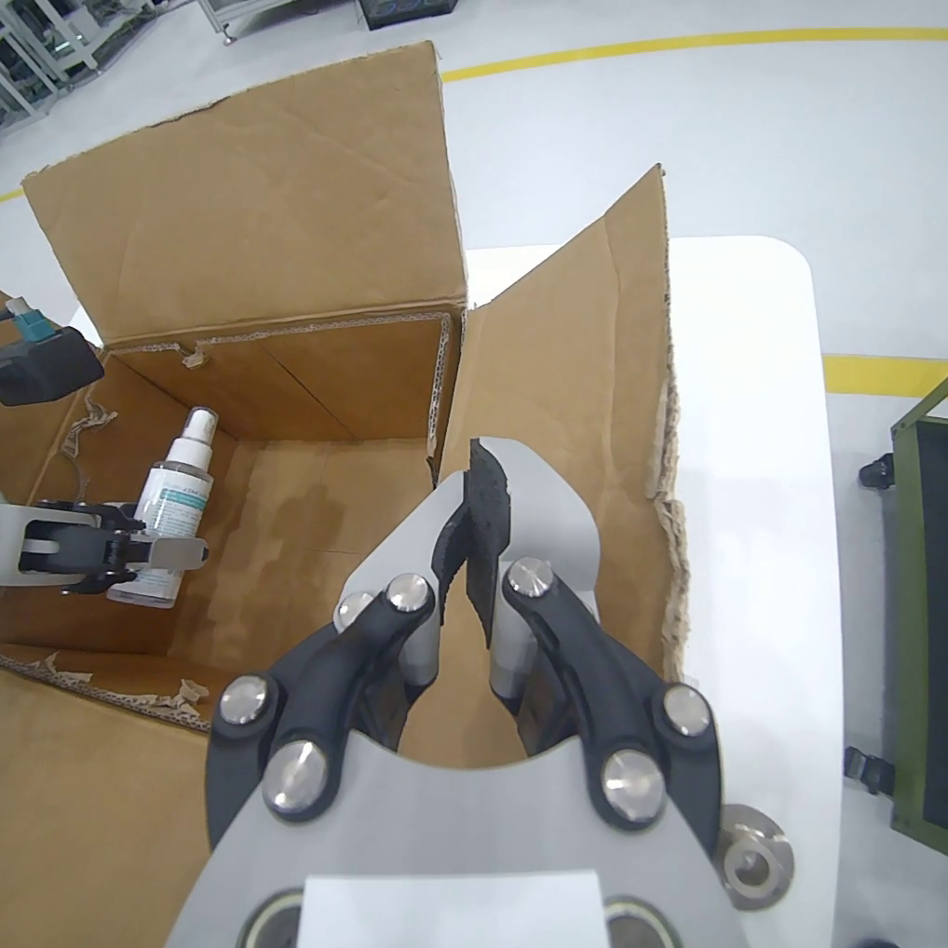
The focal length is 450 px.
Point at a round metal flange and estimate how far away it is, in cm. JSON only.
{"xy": [754, 855], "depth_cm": 23.7}
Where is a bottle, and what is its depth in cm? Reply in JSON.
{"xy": [170, 507], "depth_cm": 29.7}
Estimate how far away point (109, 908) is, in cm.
15.7
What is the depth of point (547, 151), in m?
1.462
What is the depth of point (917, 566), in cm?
66.2
